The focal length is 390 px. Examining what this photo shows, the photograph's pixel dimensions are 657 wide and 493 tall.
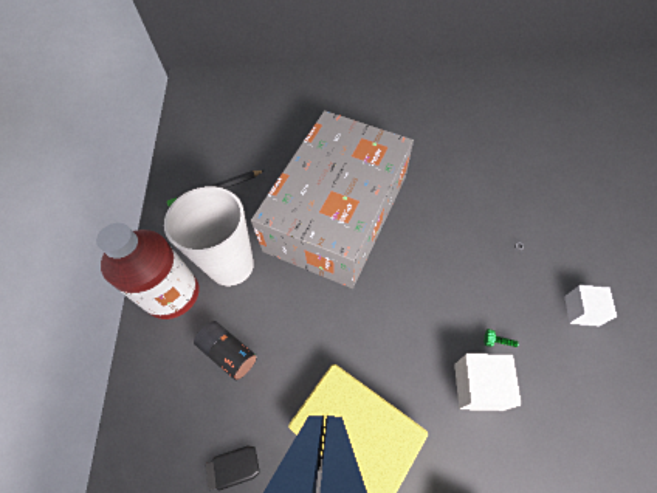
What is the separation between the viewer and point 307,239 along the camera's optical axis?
1.383ft

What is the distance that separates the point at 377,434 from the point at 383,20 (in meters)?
0.602

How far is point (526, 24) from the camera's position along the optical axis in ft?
2.092

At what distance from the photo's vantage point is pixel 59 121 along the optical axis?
1.645 m

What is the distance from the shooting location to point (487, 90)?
637 millimetres

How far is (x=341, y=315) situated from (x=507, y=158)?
1.132ft

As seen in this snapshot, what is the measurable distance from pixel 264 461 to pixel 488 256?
35.0 cm

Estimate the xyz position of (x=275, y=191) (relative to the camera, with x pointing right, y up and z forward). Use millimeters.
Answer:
(-60, 63, 454)

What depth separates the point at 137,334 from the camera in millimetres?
456

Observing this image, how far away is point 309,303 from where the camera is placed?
466 millimetres

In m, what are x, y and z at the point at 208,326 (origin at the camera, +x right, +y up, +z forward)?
(-0.127, -0.086, 0.424)

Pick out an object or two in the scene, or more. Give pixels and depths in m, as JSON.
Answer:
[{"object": "cup", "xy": [208, 228], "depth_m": 0.465}, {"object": "bolt", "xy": [498, 340], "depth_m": 0.422}, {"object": "battery", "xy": [225, 349], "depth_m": 0.410}, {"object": "plug", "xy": [233, 468], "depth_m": 0.376}, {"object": "bottle", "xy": [146, 270], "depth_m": 0.382}, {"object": "cube", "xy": [487, 382], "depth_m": 0.369}]

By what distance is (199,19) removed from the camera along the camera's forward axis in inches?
24.24

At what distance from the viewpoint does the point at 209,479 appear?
375mm
